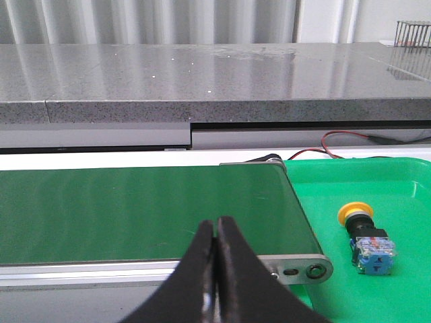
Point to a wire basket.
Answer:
(412, 34)

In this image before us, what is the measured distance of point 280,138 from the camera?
583mm

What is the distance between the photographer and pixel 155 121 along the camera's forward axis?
0.54 metres

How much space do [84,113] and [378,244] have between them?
443 millimetres

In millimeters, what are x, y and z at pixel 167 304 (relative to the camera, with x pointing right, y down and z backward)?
(-9, 30, -66)

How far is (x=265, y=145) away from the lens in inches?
23.17

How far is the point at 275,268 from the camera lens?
25.9 cm

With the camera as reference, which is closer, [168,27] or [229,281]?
[229,281]

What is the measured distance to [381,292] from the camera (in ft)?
1.02

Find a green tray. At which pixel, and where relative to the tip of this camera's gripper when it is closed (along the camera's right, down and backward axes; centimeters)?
[404, 183], offset (26.9, 0.9, -36.0)

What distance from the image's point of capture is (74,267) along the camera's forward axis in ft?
0.84

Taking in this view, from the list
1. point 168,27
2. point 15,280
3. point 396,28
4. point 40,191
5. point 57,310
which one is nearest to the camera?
point 15,280

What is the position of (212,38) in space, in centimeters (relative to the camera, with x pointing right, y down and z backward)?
(-0.3, -34.7, -99.7)

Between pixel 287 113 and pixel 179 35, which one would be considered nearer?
pixel 287 113

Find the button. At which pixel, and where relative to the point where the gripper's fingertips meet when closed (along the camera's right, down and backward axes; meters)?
(367,238), offset (0.149, 0.052, -0.213)

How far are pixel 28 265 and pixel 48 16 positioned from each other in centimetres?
91.8

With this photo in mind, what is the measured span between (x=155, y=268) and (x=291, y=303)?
21.0cm

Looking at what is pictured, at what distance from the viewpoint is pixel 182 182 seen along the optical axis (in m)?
0.36

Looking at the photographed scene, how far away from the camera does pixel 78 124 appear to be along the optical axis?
21.27 inches

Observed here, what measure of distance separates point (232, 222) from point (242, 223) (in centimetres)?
19.5

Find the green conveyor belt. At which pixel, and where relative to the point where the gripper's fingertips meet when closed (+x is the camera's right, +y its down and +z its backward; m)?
(135,212), offset (-0.076, 0.023, -0.195)
